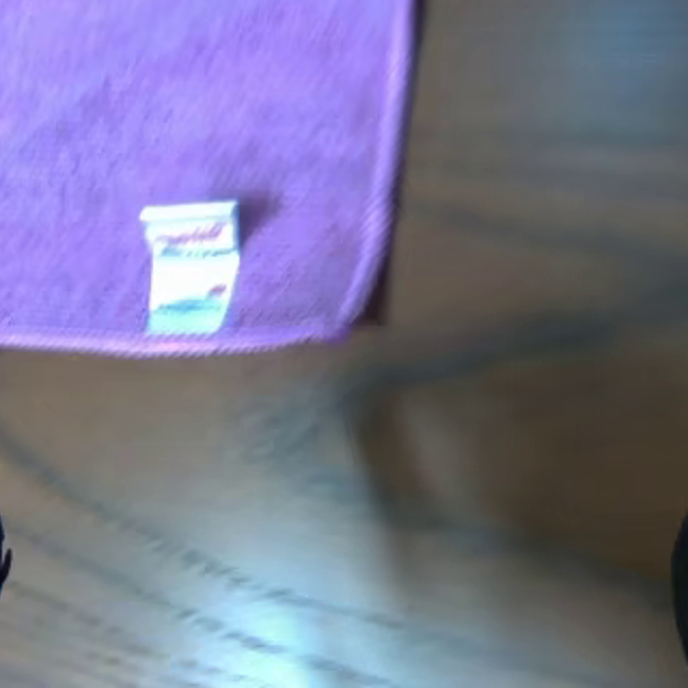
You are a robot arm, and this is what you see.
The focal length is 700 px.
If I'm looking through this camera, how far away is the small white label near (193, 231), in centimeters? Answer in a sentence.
The estimated depth of the small white label near (193, 231) from the camera is 17.2 cm.

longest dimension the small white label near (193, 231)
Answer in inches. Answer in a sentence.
The estimate for the length of the small white label near (193, 231) is 1.3 in.

